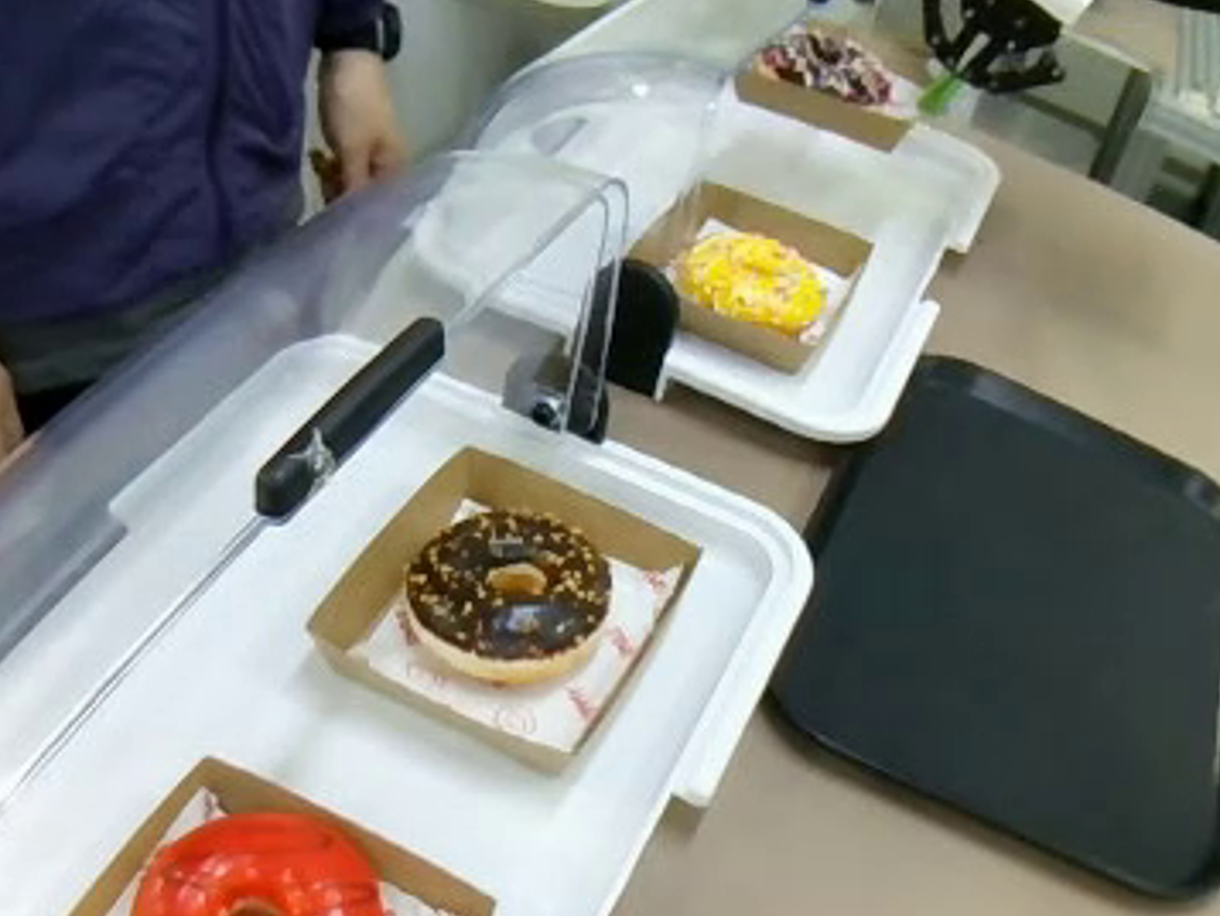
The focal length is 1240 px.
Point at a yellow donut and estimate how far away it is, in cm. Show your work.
Pixel: (750, 278)
Edges: (684, 256), (824, 302)
Span in the image = √((824 − 684)² + (302 − 256)²) = 147 px
Physical span ≈ 9.1 cm
Distance = focal length × physical span / span in the image = 1240 × 9.1 / 147 = 76.8 cm
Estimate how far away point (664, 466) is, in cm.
63.0
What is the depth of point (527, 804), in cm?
50.8
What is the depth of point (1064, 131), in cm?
224.5
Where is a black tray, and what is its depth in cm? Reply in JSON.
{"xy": [1023, 640], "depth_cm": 62.3}
